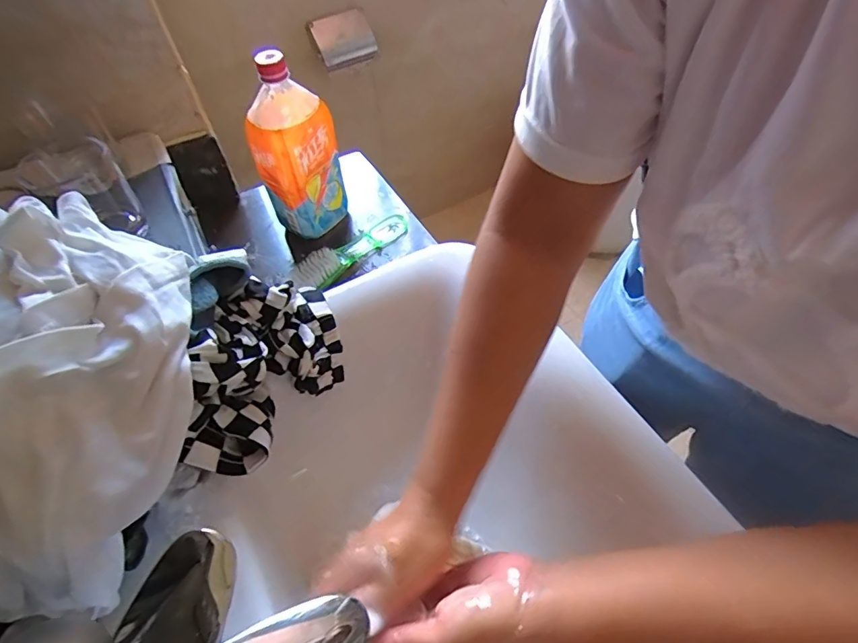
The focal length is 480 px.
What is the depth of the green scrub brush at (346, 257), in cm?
63.0
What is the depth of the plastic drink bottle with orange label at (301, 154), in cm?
59.6
